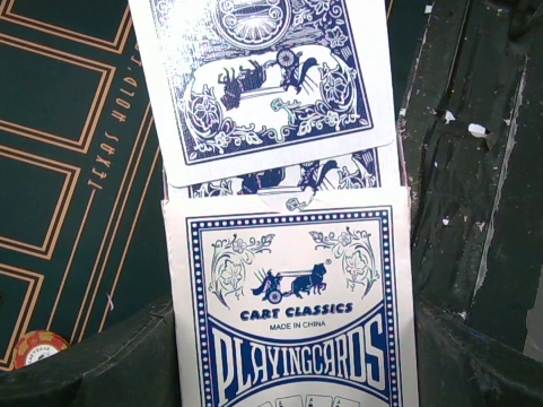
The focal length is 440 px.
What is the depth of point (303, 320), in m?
0.12
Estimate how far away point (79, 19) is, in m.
0.38
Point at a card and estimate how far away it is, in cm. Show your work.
Position in the image: (265, 65)
Edge pixels: (146, 80), (386, 31)
Size in pixels = √((386 − 146)² + (80 − 31)²) = 245 px
Physical size ≈ 6.7 cm
Depth = focal length × physical size ÷ size in pixels = 440 × 6.7 ÷ 245 = 12.0 cm
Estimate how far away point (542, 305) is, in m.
0.39
